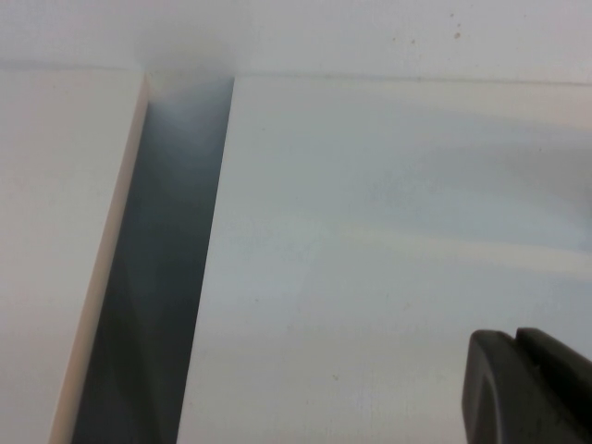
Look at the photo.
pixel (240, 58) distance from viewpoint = 600 millimeters
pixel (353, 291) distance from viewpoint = 407 millimeters
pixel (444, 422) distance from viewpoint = 338 millimeters
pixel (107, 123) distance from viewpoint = 559 millimeters
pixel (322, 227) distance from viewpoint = 452 millimeters
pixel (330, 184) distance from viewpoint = 492 millimeters
